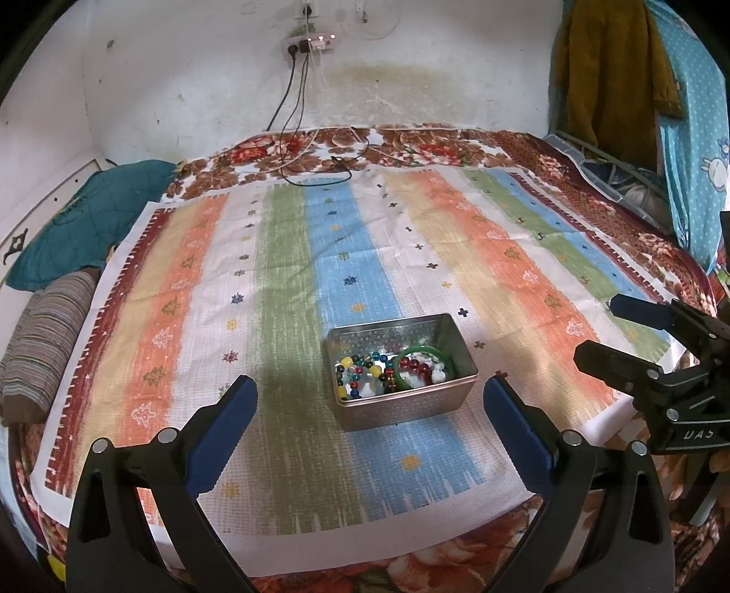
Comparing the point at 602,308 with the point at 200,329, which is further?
the point at 602,308

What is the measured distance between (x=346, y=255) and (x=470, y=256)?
229mm

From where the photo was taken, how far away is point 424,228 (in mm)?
554

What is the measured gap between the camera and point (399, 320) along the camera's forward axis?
30.7 centimetres

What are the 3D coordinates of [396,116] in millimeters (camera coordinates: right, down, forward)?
(106, -731, 938)

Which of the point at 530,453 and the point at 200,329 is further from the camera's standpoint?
the point at 200,329

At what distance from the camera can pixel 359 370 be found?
0.32 m

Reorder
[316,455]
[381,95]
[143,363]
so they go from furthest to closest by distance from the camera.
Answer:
[381,95] → [143,363] → [316,455]

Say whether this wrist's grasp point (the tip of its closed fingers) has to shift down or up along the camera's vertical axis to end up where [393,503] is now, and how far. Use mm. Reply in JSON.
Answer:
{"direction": "down", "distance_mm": 153}

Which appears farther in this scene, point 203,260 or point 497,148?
point 497,148

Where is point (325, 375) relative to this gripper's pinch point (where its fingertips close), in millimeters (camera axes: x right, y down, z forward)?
(-52, 54, 193)

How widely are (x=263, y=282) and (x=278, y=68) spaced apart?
849 millimetres

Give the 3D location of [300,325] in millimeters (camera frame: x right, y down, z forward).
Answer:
(-95, 35, 378)

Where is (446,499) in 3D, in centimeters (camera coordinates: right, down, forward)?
(7.1, 18.4, 20.5)

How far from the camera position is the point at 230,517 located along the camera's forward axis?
0.19 m

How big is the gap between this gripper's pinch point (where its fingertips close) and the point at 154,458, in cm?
10.0

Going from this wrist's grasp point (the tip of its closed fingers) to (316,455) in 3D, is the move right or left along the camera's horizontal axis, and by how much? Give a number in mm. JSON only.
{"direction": "left", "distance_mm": 54}

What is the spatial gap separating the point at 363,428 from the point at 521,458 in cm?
22.2

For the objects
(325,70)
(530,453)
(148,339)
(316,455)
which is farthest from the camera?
(325,70)

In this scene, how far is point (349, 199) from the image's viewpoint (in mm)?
645

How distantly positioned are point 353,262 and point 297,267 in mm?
97

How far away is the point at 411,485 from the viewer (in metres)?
0.22

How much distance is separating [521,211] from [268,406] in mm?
740

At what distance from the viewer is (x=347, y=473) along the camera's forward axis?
0.24 meters

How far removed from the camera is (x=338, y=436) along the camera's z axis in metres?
0.27

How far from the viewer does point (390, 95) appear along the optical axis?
0.87 metres

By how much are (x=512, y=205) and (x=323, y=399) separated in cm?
69.8
